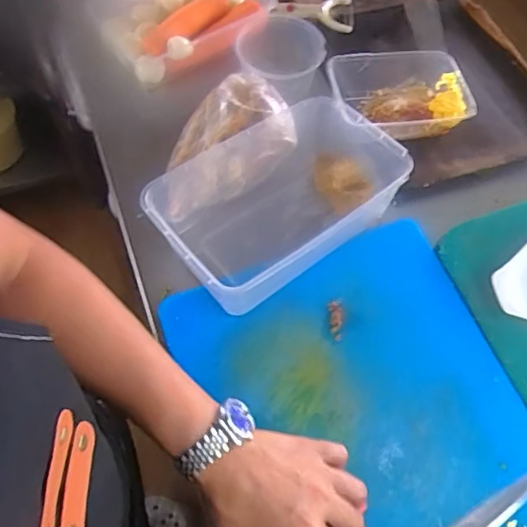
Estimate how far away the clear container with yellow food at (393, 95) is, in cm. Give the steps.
Edges: (336, 99), (471, 92)
Real span ≈ 17.6 cm
Span in the image = sqrt((471 - 336)^2 + (99 - 92)^2) = 135 px
Focal length ≈ 550 px
Depth = focal length * real span / span in the image = 550 * 17.6 / 135 = 71.7 cm
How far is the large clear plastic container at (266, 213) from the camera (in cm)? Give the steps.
Edges: (182, 261), (375, 125)
Real span ≈ 25.8 cm
Span in the image = sqrt((375 - 182)^2 + (261 - 125)^2) = 236 px
Depth = focal length * real span / span in the image = 550 * 25.8 / 236 = 60.1 cm
